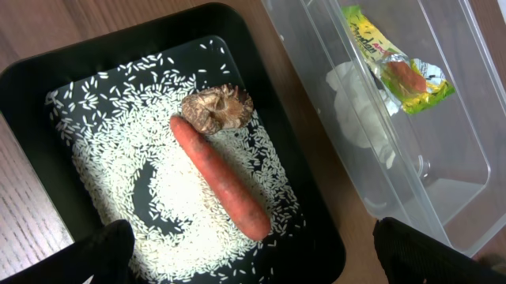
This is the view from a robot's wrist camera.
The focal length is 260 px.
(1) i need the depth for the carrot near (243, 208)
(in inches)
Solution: 8.8 in, roughly.
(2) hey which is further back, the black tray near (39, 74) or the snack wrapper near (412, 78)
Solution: The snack wrapper, by depth.
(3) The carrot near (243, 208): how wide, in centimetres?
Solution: That'd be about 2.3 cm.
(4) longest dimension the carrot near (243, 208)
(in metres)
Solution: It's 0.136 m long.
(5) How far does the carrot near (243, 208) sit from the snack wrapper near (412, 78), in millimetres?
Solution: Close to 191 mm.
